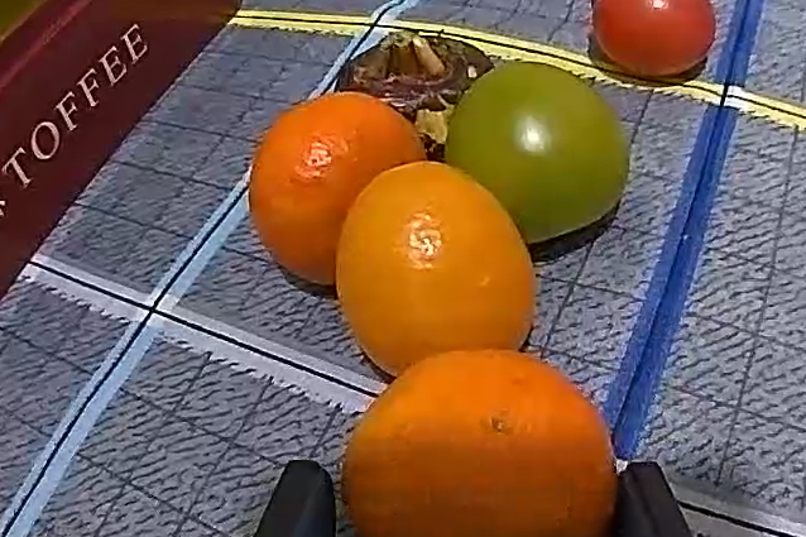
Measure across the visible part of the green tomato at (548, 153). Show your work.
Real size: about 3.7 cm
Edges: (476, 79), (608, 215)
Size in pixels = sqrt((608 - 476)^2 + (215 - 79)^2) = 190 px
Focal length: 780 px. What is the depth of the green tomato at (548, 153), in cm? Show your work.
Depth = focal length * real size / size in pixels = 780 * 3.7 / 190 = 15.2 cm
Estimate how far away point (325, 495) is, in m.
0.105
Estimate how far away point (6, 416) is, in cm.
15.0
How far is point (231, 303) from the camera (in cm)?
16.4
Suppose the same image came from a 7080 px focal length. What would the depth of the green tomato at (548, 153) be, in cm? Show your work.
Depth = focal length * real size / size in pixels = 7080 * 3.7 / 190 = 137.9 cm
